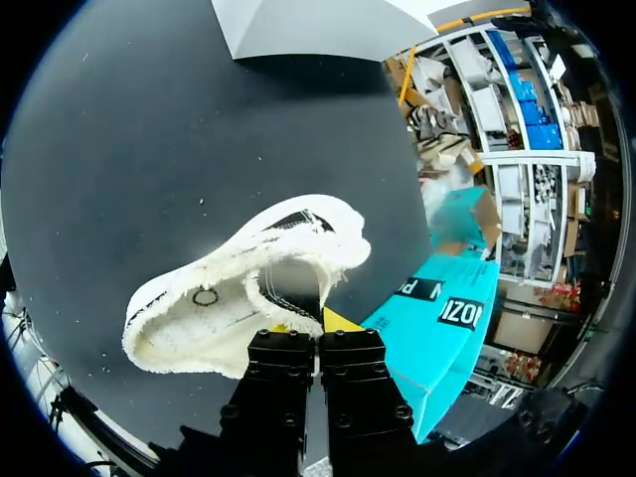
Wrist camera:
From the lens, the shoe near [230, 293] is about 15.3 cm away.
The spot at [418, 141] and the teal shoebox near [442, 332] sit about 153.5 cm from each other.
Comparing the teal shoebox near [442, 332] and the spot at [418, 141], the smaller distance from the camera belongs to the teal shoebox near [442, 332].
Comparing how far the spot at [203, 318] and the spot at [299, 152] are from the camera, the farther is the spot at [299, 152].
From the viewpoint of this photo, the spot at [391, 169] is 31.4 cm away.
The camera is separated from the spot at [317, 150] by 23.8 cm.
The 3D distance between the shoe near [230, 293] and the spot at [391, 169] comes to 29.1 cm.
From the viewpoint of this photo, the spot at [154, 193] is 14.7 cm away.
